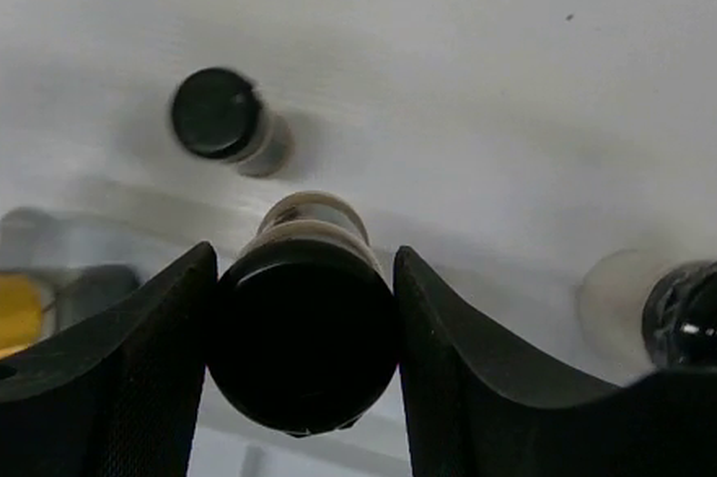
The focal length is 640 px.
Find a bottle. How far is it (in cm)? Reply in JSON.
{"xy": [305, 326], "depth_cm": 12.6}
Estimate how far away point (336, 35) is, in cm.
38.2
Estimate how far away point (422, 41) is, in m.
0.376
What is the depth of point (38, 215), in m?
0.387
